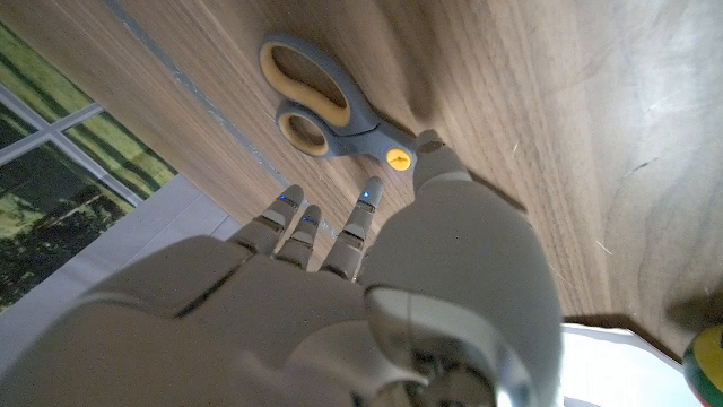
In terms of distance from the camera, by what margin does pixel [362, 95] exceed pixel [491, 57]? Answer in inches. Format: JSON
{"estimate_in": 1.5}
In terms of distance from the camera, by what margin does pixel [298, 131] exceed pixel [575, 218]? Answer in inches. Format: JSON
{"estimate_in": 2.0}
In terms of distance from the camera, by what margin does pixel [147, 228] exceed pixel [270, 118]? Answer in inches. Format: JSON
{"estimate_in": 7.2}
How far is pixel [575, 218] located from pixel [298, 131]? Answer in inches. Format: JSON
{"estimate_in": 7.9}
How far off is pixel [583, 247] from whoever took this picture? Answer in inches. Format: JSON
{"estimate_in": 6.6}
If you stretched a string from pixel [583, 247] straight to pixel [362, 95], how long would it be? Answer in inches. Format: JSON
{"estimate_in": 6.8}
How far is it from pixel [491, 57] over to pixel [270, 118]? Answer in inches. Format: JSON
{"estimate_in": 6.7}
